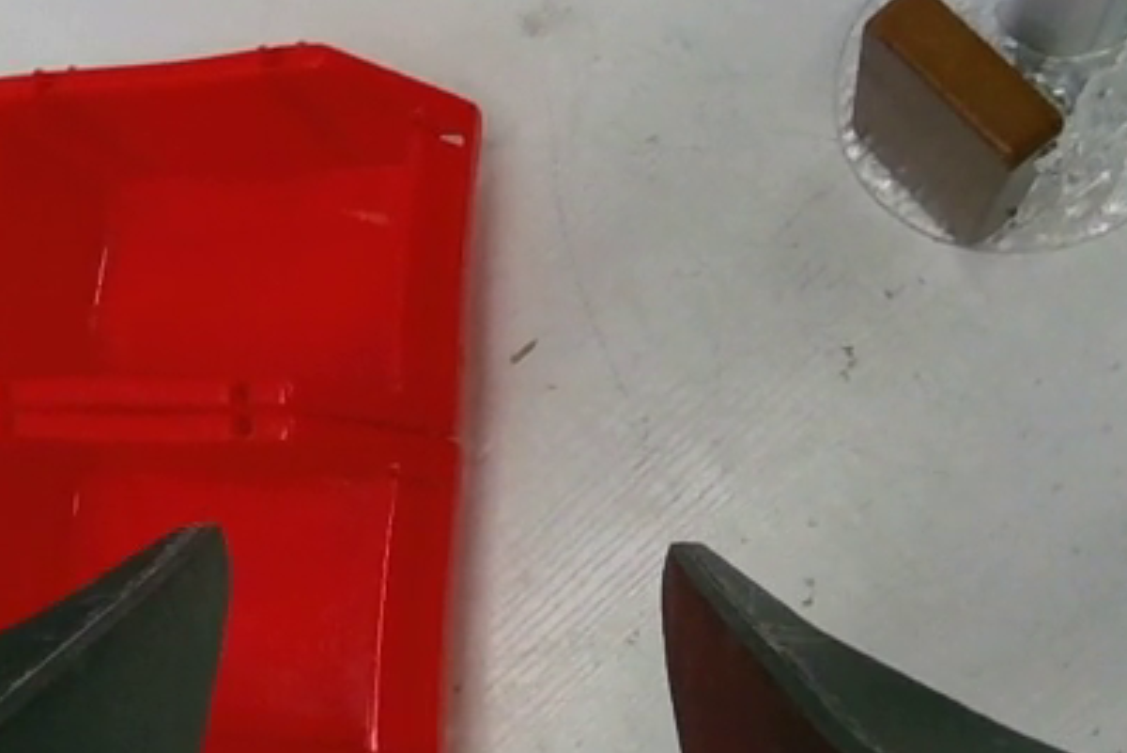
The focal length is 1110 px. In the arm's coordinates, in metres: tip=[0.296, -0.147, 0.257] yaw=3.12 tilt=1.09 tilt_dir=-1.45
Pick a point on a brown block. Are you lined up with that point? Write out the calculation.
Brown block: at (948, 111)
Spot straight below the gripper: (656, 610)
Error right in the picture ≈ 0.091 m
Error up in the picture ≈ 0.131 m
Picture right, in the arm's axes = (cos(yaw), sin(yaw)) = (cos(3.12), sin(3.12)) = (-1.000, 0.022)
Picture up, in the arm's axes = (-sin(yaw), cos(yaw)) = (-0.022, -1.000)
Move = error right * picture right + error up * picture up = 0.091 * (-1.000, 0.022) + 0.131 * (-0.022, -1.000) = (-0.094, -0.129) m
Target = tip + move = (0.296, -0.147) + (-0.094, -0.129) = (0.202, -0.276) m
Length of the move = sqrt((-0.094)^2 + (-0.129)^2) = 0.160 m
Lined up (within 0.02 m)? 0.160 >= 0.02, so no
